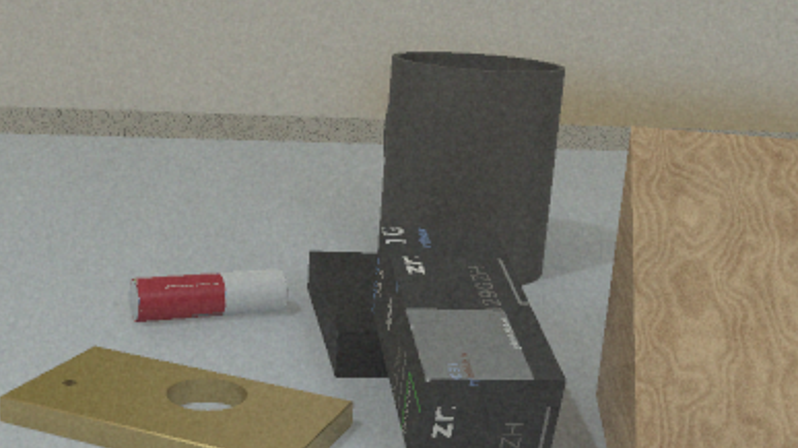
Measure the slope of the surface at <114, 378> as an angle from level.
Approx. 0 degrees.
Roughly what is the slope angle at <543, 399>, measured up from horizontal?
Approx. 77 degrees.
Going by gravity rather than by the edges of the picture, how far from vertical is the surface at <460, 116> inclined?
Approx. 0 degrees.
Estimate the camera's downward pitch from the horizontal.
Approx. 14 degrees.
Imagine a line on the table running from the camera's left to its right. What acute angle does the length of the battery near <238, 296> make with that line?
Approx. 26 degrees.
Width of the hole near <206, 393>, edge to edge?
Approx. 27mm.
